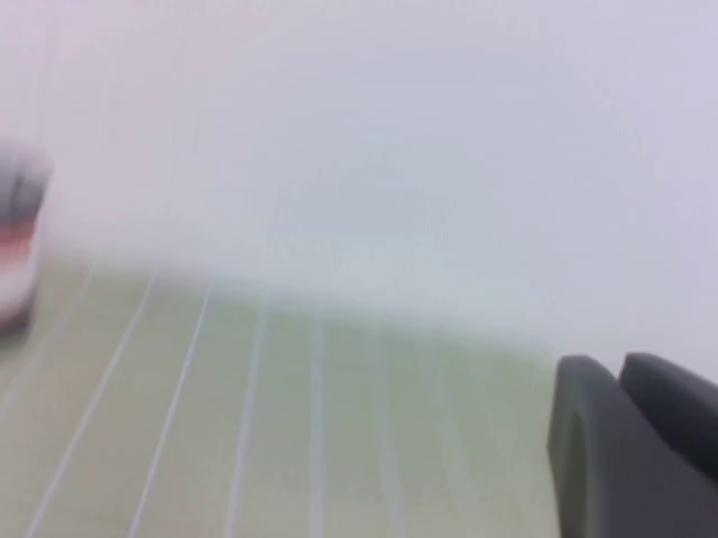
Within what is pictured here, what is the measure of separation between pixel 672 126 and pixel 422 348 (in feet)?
0.944

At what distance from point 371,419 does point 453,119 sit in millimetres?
263

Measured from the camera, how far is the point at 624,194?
610mm

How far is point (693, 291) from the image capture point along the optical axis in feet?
2.122

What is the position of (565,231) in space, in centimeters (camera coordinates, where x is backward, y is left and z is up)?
(-62.2, -19.0, 4.8)

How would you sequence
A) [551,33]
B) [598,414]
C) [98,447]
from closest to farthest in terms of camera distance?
1. [598,414]
2. [98,447]
3. [551,33]

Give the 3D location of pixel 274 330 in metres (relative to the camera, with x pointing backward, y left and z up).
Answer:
(-0.589, 0.071, -0.040)

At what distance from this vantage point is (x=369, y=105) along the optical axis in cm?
57.5

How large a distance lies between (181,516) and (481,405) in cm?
26.5

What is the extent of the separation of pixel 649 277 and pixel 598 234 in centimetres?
6.7

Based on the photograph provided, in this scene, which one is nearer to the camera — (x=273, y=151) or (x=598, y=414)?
(x=598, y=414)

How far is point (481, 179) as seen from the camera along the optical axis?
23.69 inches

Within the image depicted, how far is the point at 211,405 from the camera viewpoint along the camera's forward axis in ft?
1.568

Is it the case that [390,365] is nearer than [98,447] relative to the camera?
No

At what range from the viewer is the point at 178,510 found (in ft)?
1.274

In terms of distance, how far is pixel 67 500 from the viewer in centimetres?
37.7

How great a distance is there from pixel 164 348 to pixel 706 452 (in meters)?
0.484

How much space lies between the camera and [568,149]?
59.4 cm

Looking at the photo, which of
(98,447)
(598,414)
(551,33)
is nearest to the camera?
(598,414)

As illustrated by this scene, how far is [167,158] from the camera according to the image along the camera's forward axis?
59.0 cm

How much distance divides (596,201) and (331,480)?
0.351 meters

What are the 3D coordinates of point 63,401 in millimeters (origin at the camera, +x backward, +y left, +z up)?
(-448, 191, -77)
